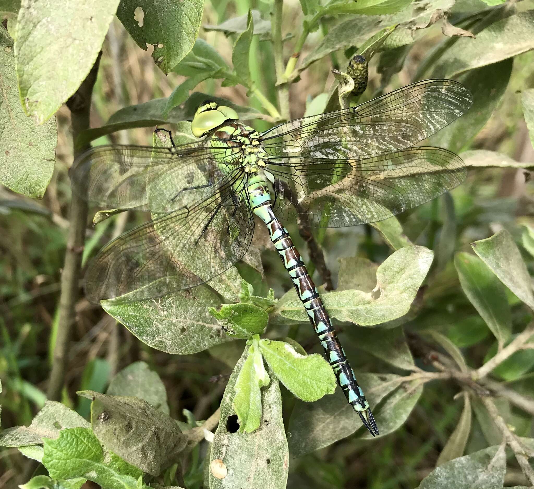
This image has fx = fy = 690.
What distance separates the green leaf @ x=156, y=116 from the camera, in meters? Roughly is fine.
0.13
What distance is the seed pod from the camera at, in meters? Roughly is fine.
0.12
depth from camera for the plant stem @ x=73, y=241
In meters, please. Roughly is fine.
0.14
